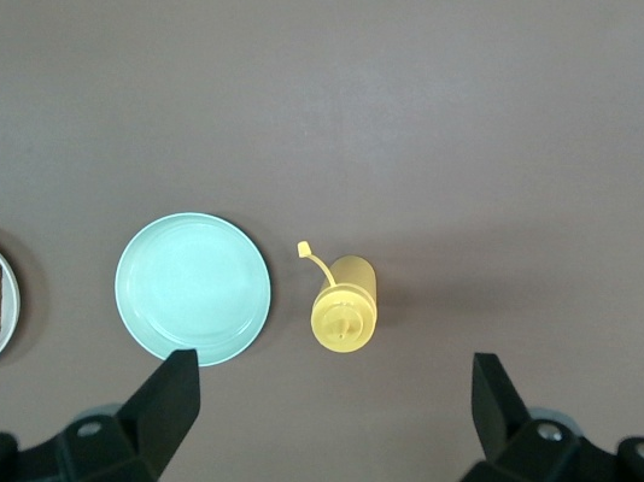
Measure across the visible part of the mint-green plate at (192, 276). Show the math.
Real size ~ 19.5 cm
Edges: (116, 289), (269, 289)
Size in pixels = 269 - 116 = 153 px
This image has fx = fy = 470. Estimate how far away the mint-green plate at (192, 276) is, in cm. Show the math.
Distance from the camera = focal length * real size / size in pixels = 470 * 19.5 / 153 = 59.9 cm
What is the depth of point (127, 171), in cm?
60.3
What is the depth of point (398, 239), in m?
0.601
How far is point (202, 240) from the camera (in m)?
0.597
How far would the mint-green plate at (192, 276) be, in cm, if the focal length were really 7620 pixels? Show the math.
Distance from the camera = focal length * real size / size in pixels = 7620 * 19.5 / 153 = 971.2 cm
